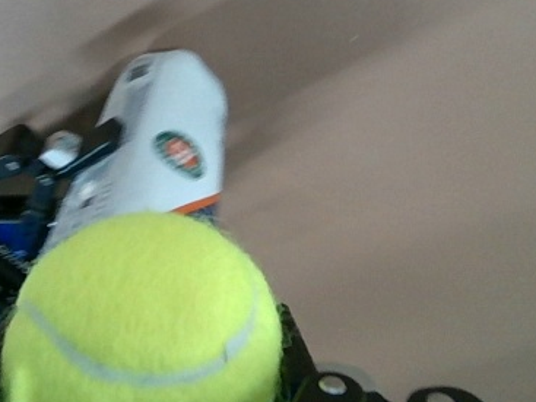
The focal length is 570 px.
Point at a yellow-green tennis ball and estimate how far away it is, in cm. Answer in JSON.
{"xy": [143, 344], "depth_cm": 9.7}
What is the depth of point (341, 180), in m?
0.428
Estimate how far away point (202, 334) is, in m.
0.100
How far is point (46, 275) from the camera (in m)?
0.111
